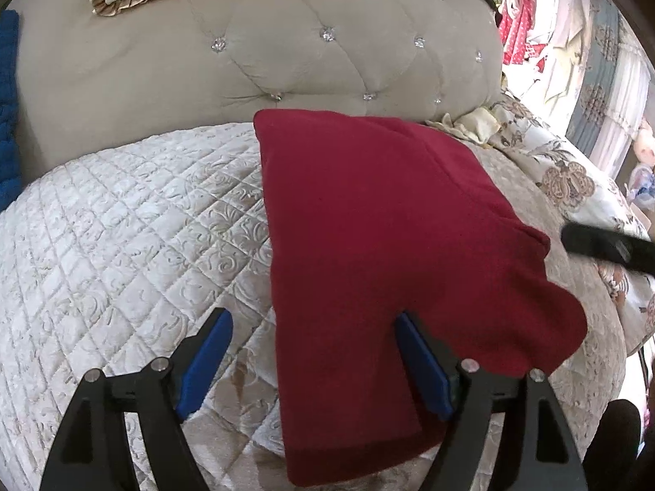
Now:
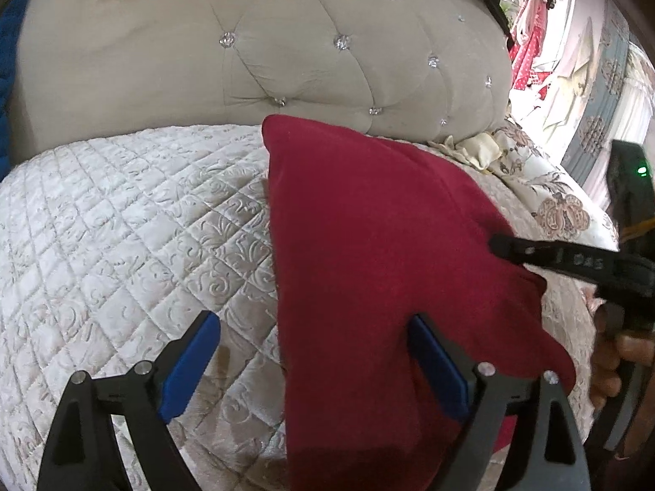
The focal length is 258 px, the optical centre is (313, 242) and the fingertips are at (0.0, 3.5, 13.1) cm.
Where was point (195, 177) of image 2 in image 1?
[201, 173]
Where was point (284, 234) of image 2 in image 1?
[276, 219]
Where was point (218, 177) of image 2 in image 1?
[222, 171]
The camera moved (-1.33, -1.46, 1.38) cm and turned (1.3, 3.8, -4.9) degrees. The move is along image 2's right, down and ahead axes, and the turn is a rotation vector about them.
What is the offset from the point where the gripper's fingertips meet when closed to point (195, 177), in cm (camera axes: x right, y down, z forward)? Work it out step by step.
In image 1: (201, 173)
Lens distortion: too large to triangulate
Estimated depth ≈ 22.5 cm
Right of the camera ≈ -11.4 cm
Down from the camera ≈ -6.3 cm
From the fingertips = (right, down, depth) − fingertips = (-11.4, -6.3, 22.5) − (0.0, 3.5, 13.1) = (-11.4, -9.8, 9.4) cm
Is that point where the fingertips would close? no
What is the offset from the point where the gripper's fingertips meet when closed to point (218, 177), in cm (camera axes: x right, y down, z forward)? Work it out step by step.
In image 1: (222, 171)
Lens distortion: too large to triangulate
Estimated depth ≈ 23.1 cm
Right of the camera ≈ -9.1 cm
Down from the camera ≈ -6.3 cm
From the fingertips = (right, down, depth) − fingertips = (-9.1, -6.3, 23.1) − (0.0, 3.5, 13.1) = (-9.1, -9.8, 10.0) cm
Is that point where the fingertips would close? no
